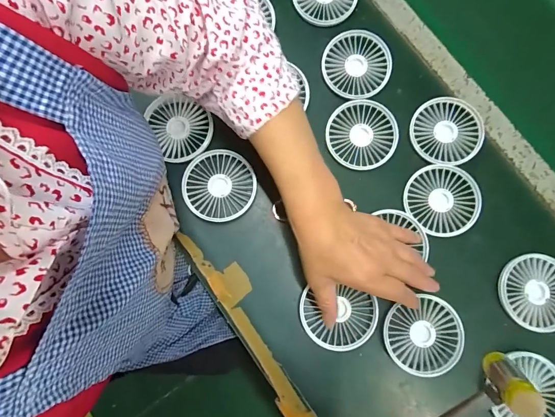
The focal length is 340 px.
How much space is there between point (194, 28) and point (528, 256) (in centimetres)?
44.0

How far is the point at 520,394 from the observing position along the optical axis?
0.250m

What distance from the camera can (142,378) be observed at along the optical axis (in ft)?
3.379

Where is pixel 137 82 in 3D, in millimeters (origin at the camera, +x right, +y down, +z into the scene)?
(-131, -119, 324)

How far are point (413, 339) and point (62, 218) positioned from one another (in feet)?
1.215

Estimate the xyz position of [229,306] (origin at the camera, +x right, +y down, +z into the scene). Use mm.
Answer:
(-57, 116, 405)

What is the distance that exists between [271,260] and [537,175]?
35.2 centimetres

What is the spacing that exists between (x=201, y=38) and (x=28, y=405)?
0.283 m

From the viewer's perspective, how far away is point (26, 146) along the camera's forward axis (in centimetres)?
19.1

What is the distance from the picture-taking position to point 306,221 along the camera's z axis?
34.1 centimetres

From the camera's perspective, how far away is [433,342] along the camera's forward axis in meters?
0.391

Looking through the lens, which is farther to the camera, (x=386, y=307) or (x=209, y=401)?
(x=209, y=401)

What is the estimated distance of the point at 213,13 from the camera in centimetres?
27.3

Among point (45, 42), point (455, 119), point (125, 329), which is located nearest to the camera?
point (45, 42)

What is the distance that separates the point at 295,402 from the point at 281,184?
0.250 metres

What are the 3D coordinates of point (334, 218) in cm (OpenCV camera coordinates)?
(5.6, 1.0, 34.0)

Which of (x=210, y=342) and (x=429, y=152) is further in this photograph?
(x=210, y=342)

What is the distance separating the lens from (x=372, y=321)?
39.7 centimetres

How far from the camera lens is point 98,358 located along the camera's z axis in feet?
0.865

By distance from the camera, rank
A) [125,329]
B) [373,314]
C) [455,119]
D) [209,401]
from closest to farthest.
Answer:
[125,329] < [373,314] < [455,119] < [209,401]

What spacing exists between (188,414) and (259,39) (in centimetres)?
121.0

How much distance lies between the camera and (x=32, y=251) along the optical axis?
0.601ft

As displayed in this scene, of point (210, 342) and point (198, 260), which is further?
point (210, 342)
